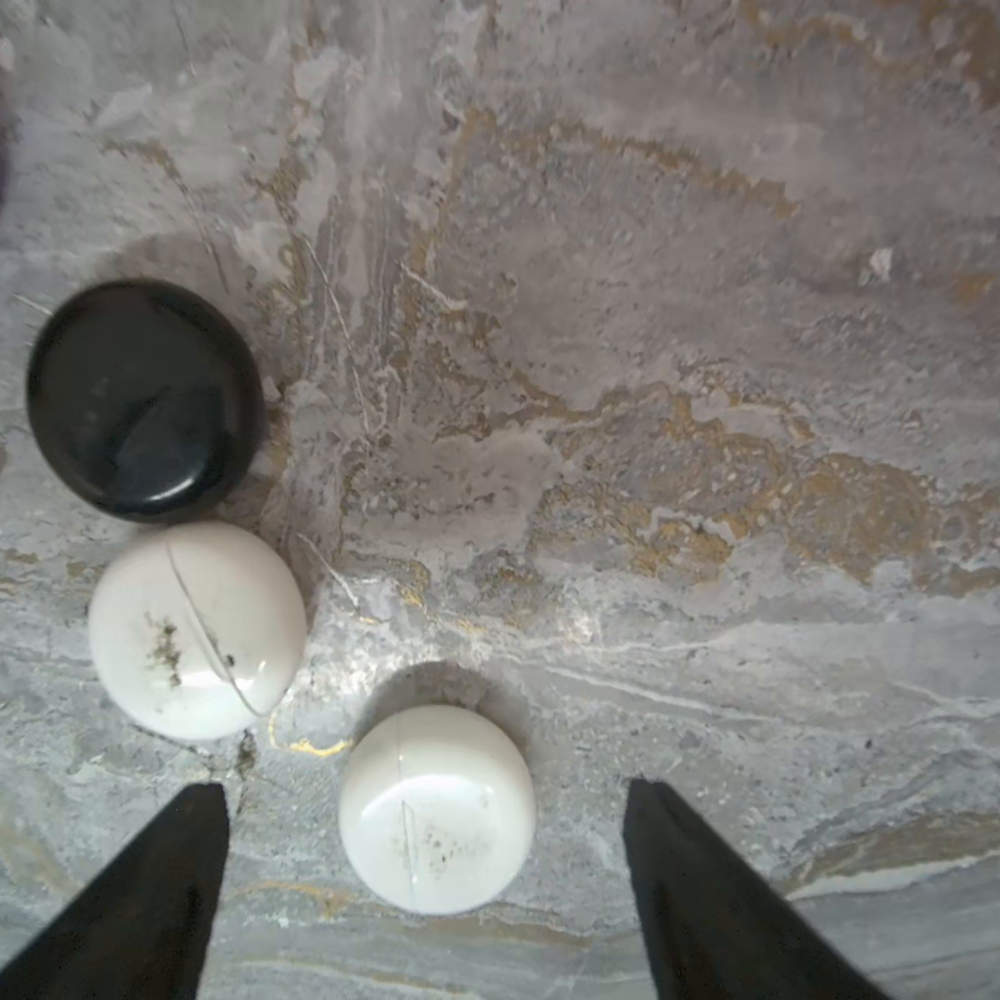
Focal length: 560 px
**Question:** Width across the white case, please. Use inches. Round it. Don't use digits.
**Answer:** two inches

